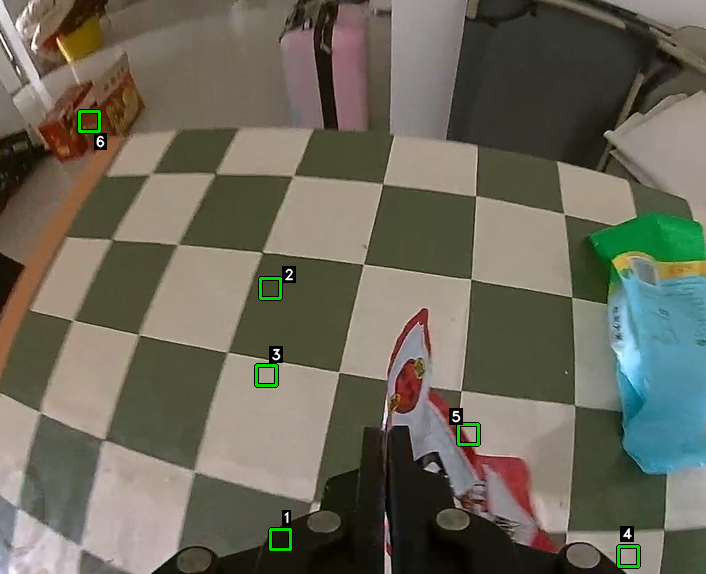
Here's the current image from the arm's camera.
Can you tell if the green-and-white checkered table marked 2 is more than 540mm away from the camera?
no

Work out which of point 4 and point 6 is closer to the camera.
point 4

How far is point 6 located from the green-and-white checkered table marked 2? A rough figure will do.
approx. 1753mm

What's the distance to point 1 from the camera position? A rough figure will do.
approx. 67mm

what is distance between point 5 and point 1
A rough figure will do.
approx. 212mm

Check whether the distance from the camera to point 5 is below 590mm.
yes

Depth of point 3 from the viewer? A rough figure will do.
approx. 284mm

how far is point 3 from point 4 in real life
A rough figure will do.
approx. 292mm

